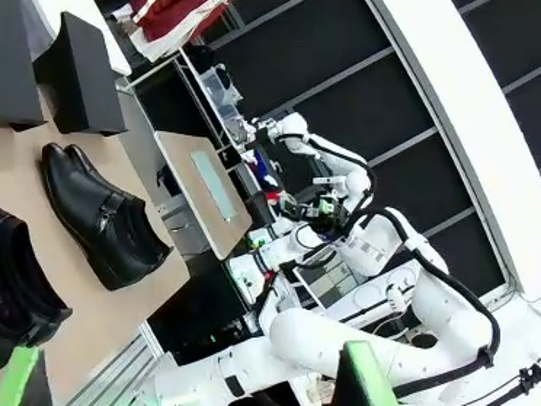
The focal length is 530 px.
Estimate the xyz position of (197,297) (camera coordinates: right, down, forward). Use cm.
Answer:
(-30.1, 39.3, 215.4)

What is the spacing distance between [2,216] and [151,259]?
39.1cm

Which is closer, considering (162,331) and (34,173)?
(34,173)

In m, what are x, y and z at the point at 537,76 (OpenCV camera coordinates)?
(2.401, -1.108, 4.211)

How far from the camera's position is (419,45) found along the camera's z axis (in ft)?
14.229

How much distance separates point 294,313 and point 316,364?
0.109 meters

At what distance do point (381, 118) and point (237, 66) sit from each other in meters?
1.412

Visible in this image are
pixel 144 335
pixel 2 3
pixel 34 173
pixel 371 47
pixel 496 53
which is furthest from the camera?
pixel 371 47

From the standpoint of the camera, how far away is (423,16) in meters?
4.298

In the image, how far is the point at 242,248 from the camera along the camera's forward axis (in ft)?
8.038

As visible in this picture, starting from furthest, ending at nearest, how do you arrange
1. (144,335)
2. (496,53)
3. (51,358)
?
(496,53)
(144,335)
(51,358)

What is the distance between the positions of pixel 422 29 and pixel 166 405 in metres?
4.112

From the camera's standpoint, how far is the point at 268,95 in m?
4.822

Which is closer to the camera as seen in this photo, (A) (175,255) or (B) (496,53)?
(A) (175,255)

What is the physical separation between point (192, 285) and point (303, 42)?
3.190 m

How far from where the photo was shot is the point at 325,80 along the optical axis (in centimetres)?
472.4

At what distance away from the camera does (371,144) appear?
4762 millimetres

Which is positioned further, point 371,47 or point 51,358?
point 371,47

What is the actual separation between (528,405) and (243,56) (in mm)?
3753

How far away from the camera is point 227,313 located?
213.0 centimetres

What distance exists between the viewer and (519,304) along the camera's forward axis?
173.69 inches

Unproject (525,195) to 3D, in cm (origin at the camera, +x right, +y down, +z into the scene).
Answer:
(228.4, -7.0, 434.2)

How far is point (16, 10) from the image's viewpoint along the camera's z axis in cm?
73.8
